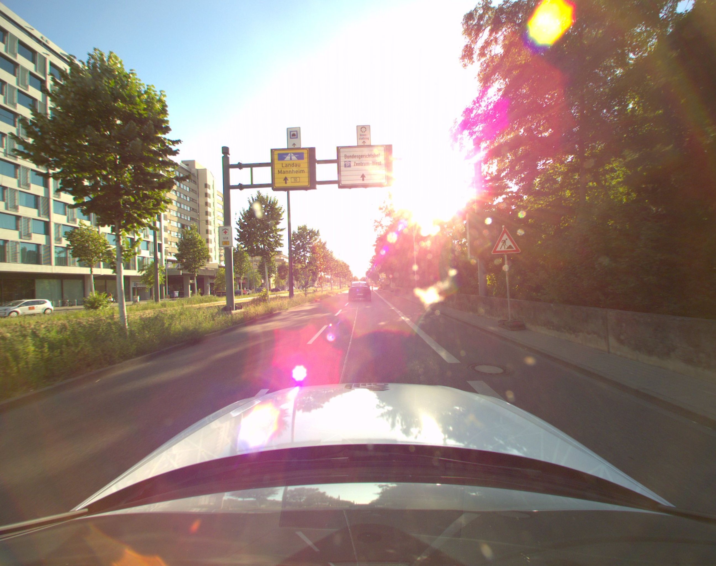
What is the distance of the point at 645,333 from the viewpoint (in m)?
4.30

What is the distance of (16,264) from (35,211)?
21.0ft

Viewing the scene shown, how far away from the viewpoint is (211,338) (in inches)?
304

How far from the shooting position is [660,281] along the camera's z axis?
17.7 ft

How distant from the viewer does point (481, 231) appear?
1129 cm

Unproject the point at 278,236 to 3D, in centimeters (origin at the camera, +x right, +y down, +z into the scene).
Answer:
(-547, -282, 1723)

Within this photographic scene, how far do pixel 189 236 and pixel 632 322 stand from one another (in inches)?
1245

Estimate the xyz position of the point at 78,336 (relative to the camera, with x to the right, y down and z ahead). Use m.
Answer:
(-5.59, 1.07, 5.27)

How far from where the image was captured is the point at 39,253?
103ft

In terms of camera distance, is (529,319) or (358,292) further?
(358,292)

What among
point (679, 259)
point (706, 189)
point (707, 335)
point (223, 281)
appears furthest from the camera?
point (223, 281)

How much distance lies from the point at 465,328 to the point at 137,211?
9.45 m

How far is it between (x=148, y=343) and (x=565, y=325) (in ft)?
30.7

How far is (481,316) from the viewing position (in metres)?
10.4

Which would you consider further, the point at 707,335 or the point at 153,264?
the point at 153,264

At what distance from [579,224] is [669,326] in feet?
9.97

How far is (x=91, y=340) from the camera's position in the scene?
521 cm

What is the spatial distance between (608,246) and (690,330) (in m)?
2.75

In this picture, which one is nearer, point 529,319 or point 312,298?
point 529,319

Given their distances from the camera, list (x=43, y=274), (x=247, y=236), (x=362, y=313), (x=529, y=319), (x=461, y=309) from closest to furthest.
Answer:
(x=529, y=319) < (x=461, y=309) < (x=362, y=313) < (x=247, y=236) < (x=43, y=274)

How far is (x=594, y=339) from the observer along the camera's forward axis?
5.31 meters

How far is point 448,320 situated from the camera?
34.5ft

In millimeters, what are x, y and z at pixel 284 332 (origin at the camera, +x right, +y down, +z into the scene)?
(-2517, 1608, 8607)
